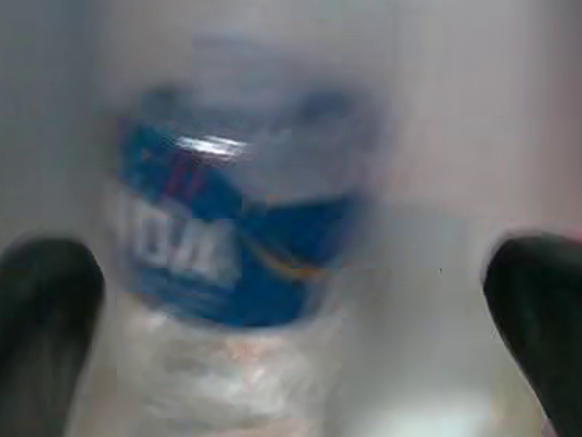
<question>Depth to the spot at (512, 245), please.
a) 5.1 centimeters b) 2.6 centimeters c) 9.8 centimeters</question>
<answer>c</answer>
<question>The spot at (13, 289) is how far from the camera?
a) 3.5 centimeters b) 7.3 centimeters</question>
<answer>b</answer>
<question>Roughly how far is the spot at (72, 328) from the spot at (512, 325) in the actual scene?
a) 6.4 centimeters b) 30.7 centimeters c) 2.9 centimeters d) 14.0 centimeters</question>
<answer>a</answer>
